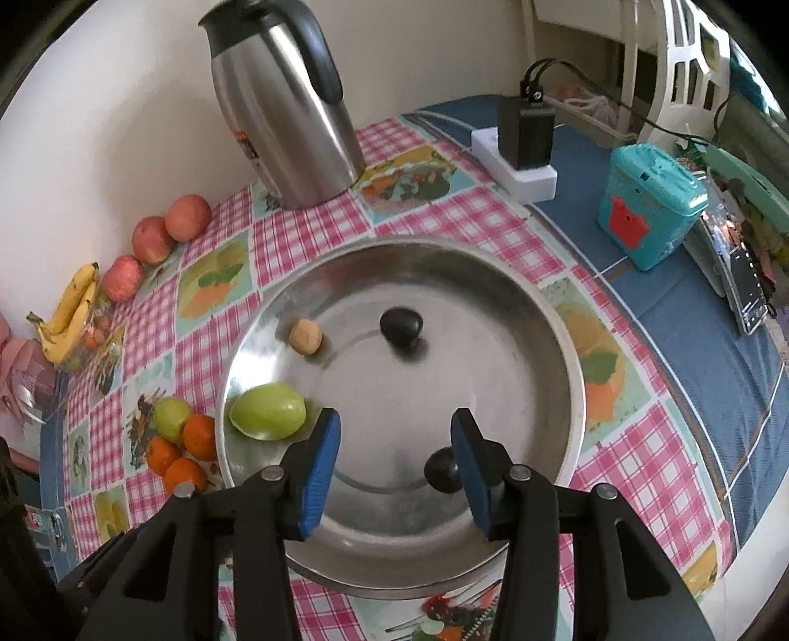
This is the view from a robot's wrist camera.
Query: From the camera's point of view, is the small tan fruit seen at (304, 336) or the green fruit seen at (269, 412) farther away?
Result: The small tan fruit.
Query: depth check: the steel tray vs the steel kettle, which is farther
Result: The steel kettle.
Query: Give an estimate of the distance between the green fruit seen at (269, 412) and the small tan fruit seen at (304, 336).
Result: 0.063 m.
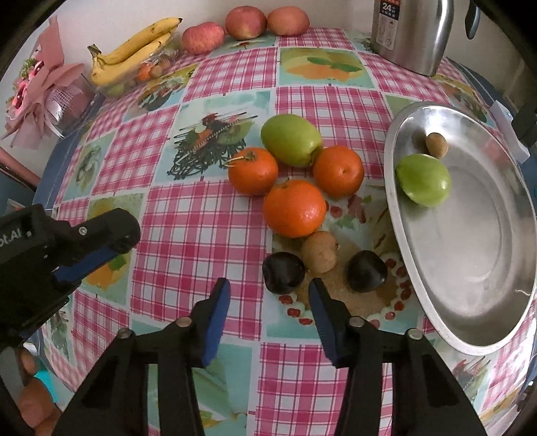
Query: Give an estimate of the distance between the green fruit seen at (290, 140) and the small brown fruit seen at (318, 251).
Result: 0.078 m.
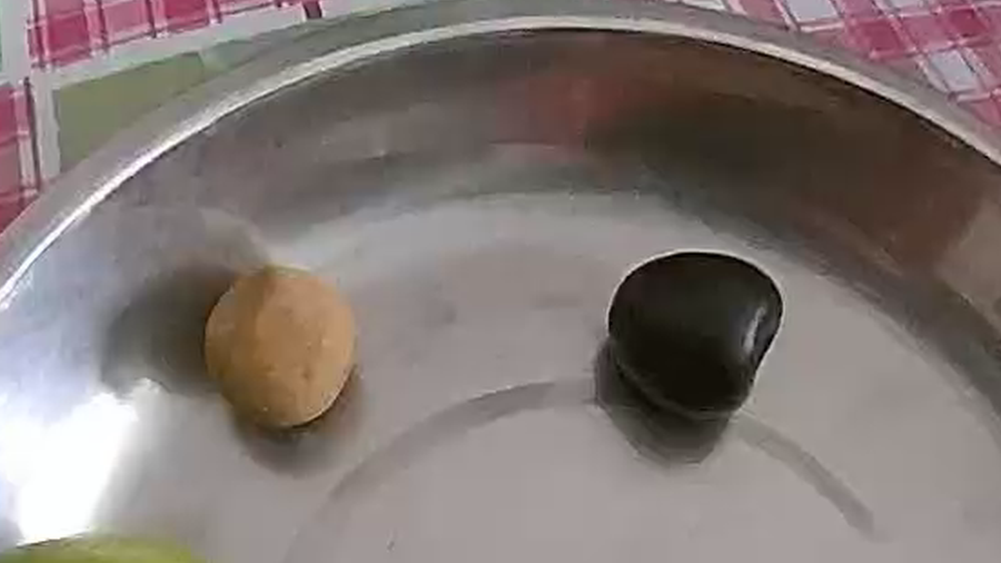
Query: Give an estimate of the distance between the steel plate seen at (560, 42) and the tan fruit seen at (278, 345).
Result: 0.073 m.
